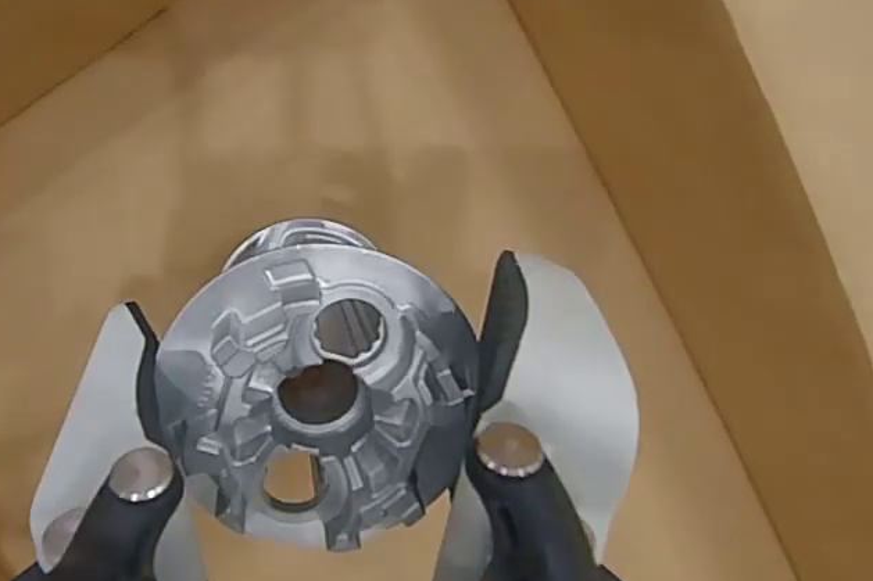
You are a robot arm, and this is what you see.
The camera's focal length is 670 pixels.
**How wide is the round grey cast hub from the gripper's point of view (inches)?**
Approximately 2.1 inches.

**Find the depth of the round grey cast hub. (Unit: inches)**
Approximately 4.4 inches.

